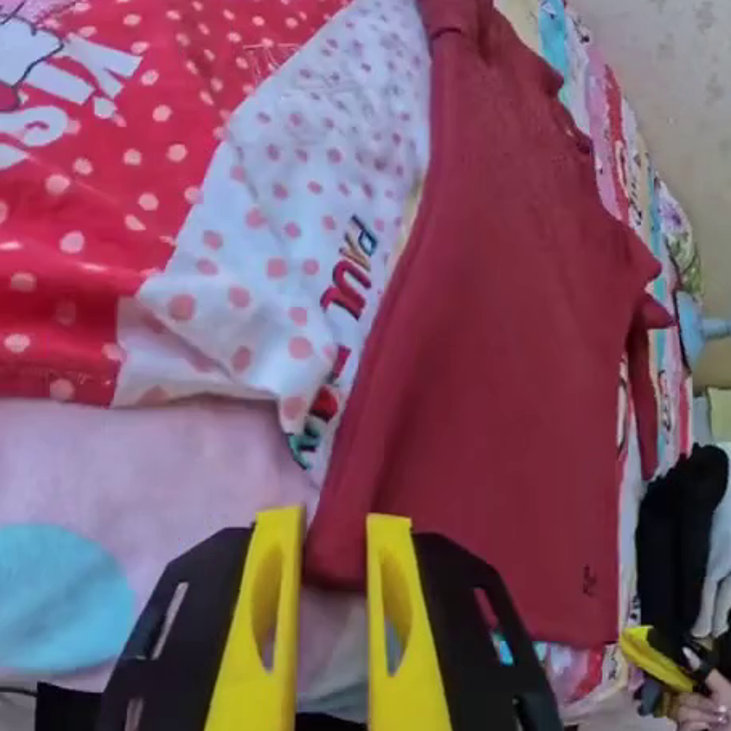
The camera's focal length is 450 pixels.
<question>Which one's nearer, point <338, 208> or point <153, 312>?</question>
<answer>Point <153, 312>, I think.</answer>
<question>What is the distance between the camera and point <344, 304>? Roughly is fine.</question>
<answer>Somewhere near 233 mm.</answer>
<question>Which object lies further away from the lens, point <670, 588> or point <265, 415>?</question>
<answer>Point <670, 588> is the more distant one.</answer>
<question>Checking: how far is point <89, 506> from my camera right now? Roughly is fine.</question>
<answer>Depth: 126 mm.</answer>
